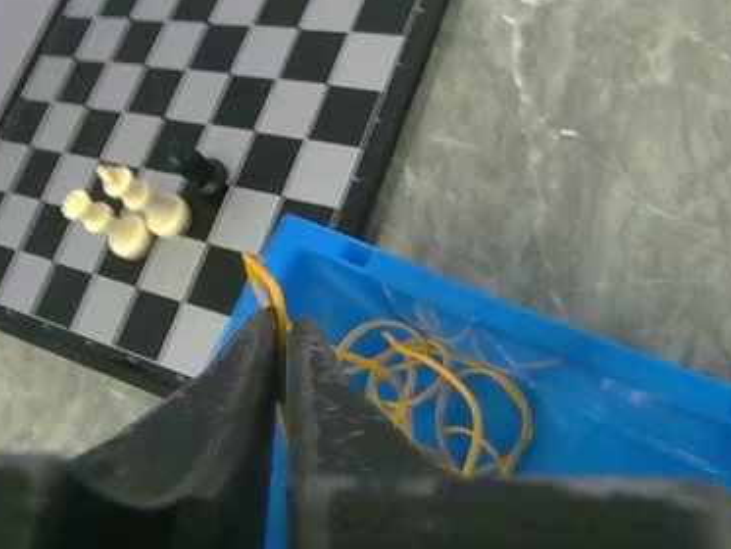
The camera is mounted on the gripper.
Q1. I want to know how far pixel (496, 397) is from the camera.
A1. Close to 34.9 centimeters.

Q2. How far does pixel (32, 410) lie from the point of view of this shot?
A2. 45.8 centimeters or so.

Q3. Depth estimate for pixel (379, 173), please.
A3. Looks like 41.1 centimeters.

